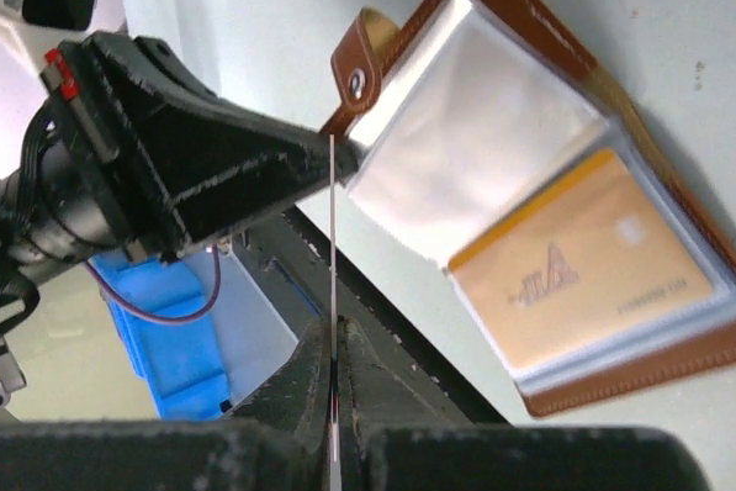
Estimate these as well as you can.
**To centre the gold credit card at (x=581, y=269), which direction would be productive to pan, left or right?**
right

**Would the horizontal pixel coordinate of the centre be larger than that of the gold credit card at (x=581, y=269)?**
no

